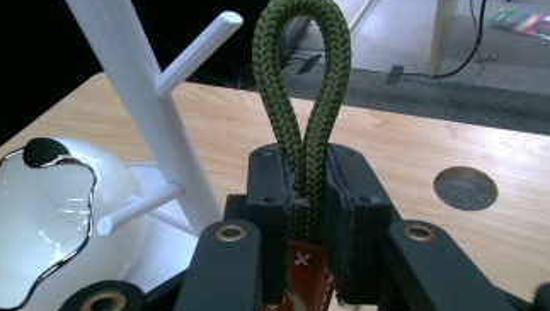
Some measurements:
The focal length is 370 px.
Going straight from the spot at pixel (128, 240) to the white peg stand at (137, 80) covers 15.2 cm.
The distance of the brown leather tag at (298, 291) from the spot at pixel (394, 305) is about 2.9 cm.
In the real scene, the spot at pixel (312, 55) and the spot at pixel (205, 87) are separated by 133.9 cm, point to point.
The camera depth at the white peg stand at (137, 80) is 14.4 cm.
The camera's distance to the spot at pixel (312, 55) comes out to 175.8 cm.
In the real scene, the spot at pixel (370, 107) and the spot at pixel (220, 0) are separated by 70.0 cm, point to point.
